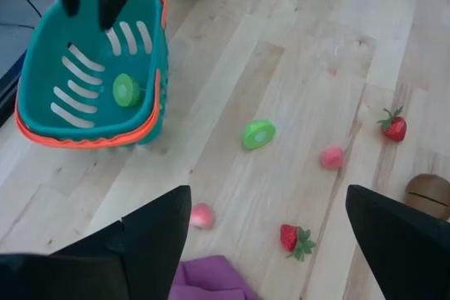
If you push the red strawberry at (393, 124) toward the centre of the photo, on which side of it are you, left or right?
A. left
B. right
B. right
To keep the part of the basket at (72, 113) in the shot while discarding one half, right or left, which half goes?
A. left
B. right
B. right
